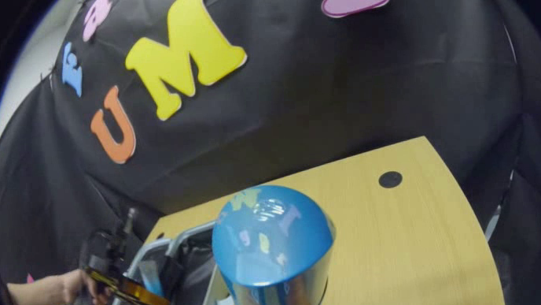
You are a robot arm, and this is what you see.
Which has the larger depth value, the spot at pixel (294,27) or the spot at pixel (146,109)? The spot at pixel (146,109) is further away.
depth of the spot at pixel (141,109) 0.758 m.
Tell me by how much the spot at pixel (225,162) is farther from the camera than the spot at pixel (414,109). Close to 0.188 m.
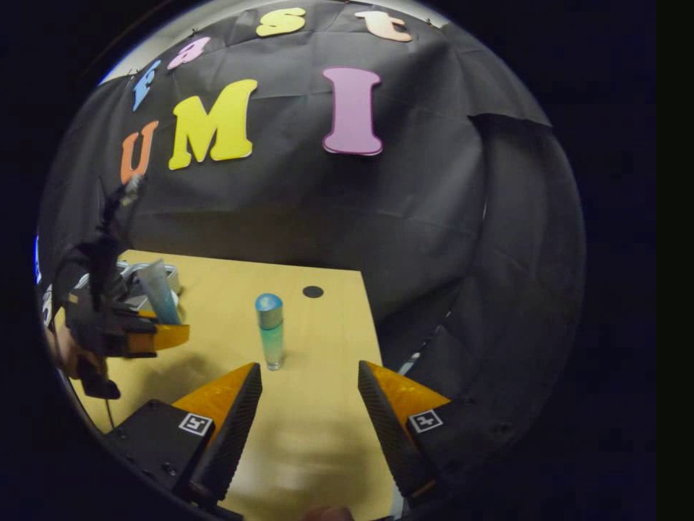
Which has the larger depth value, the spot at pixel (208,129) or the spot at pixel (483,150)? The spot at pixel (483,150) is further away.
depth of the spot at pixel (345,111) 0.568 m.
